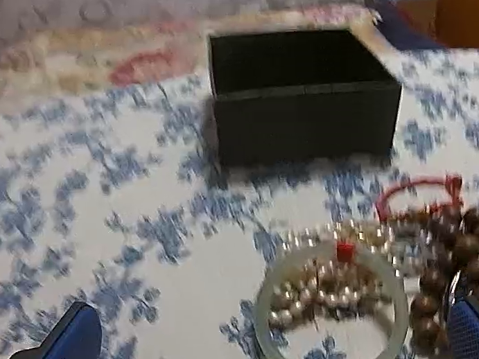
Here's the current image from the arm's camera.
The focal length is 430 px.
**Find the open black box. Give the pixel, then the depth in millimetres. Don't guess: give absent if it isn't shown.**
column 303, row 100, 273 mm

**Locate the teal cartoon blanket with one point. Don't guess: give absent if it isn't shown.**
absent

